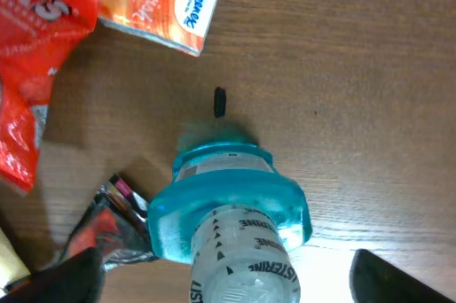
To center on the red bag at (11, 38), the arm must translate left.
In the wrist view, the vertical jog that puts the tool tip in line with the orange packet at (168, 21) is 7.5 cm up.
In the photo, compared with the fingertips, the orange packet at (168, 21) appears higher.
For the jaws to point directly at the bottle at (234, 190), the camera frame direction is up.
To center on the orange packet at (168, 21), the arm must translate left.
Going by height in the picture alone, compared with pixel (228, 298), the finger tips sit higher.
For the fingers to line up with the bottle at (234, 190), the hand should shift 0.4 cm to the right.
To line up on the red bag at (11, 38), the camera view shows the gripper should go up.
